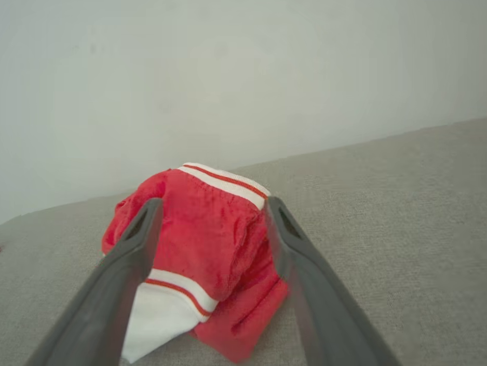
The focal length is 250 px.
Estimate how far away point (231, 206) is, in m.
0.164
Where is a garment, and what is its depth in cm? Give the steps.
Location: (212, 292)
Opposite edges: (176, 169), (208, 344)
Size in pixels = sqrt((208 - 176)**2 + (344 - 169)**2) = 178 px
Real size ~ 11.9 cm
Depth = focal length * real size / size in pixels = 250 * 11.9 / 178 = 16.7 cm
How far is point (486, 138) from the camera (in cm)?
29.6
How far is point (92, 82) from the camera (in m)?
0.547
